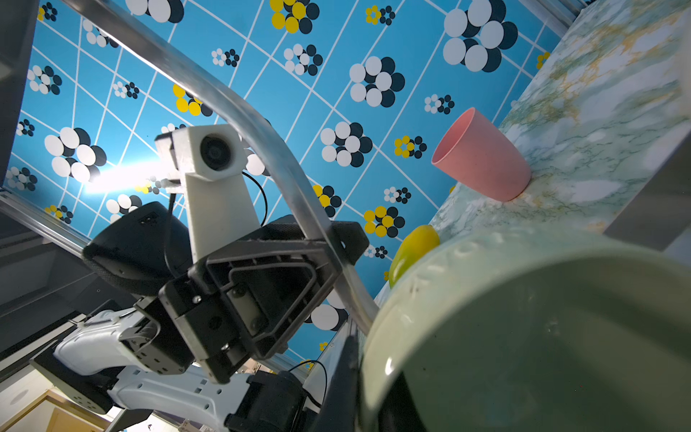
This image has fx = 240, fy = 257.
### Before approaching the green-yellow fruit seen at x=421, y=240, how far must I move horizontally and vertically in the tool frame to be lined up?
Aligning the claw with the green-yellow fruit seen at x=421, y=240 in the gripper's own frame takes 9.8 cm to the right and 12.5 cm down.

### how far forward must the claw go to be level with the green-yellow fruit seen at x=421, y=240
About 26.7 cm, forward only.

